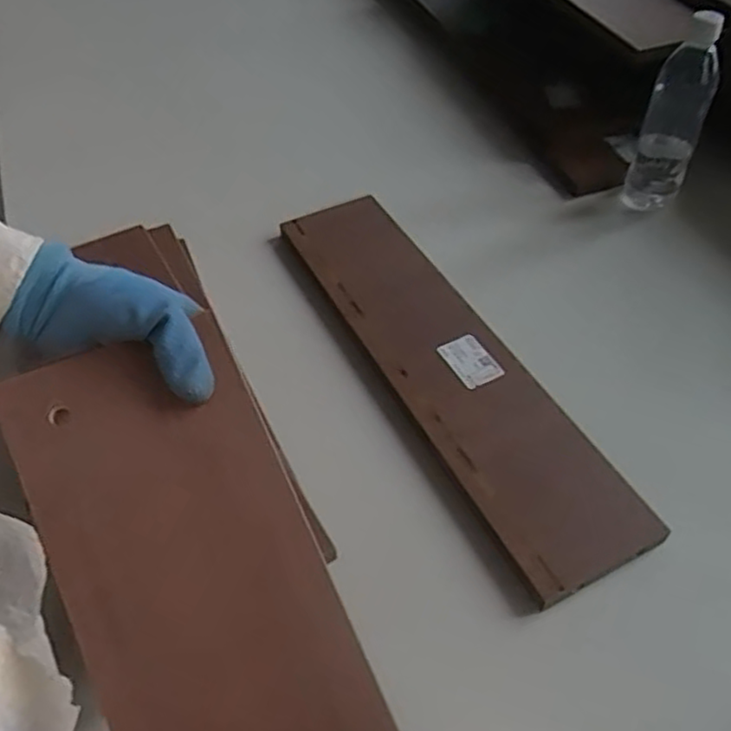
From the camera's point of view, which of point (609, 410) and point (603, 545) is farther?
point (609, 410)

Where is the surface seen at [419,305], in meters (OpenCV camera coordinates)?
(0.058, -0.064, 0.725)

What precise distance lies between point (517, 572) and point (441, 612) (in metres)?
0.067

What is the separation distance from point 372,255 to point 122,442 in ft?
1.440

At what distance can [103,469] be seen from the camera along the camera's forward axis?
40.2 centimetres

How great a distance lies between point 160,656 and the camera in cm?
37.8

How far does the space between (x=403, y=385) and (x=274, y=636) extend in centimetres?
30.5

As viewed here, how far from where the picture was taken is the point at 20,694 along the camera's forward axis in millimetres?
383

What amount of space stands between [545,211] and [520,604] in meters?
0.514

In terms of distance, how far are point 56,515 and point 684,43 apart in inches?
30.43

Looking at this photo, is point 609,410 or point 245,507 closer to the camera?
point 245,507

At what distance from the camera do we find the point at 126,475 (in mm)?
403

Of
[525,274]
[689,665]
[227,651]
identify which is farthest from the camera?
[525,274]

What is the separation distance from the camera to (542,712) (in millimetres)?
498

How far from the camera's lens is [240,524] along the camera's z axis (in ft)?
1.336

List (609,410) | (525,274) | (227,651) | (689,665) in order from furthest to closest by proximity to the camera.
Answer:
1. (525,274)
2. (609,410)
3. (689,665)
4. (227,651)

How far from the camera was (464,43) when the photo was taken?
1116 millimetres

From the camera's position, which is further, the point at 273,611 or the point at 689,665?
the point at 689,665

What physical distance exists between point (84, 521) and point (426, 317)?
0.414m

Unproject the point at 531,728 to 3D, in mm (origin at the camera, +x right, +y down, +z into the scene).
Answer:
(120, 263, 493)

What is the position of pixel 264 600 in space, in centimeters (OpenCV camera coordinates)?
(-5.8, 13.6, 39.6)

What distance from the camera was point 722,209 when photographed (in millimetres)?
945

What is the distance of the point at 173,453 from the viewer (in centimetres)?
41.1
